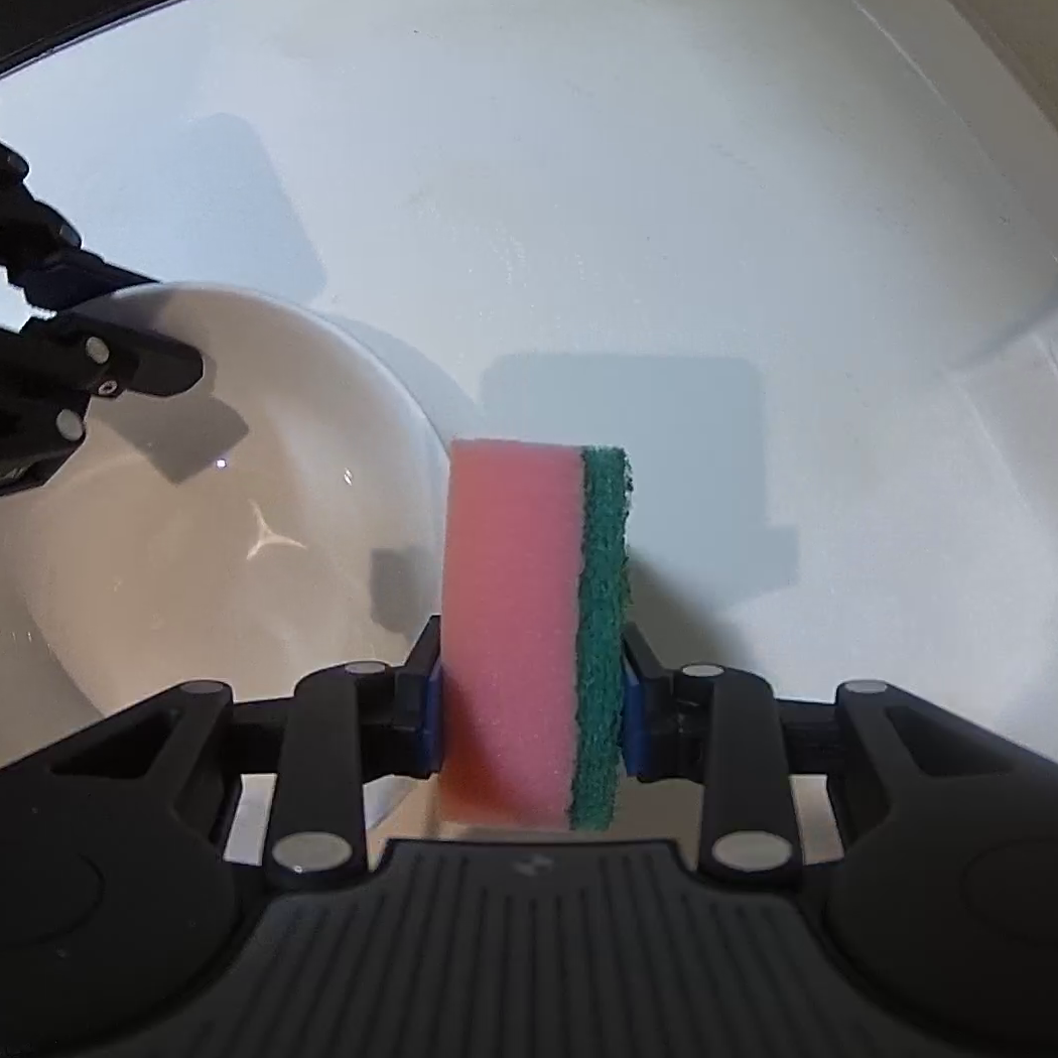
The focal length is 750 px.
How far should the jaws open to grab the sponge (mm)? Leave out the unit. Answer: 28
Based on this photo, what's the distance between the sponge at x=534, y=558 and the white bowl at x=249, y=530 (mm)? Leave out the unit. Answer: 153
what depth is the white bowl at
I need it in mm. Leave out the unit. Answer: 236
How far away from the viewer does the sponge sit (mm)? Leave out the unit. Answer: 116
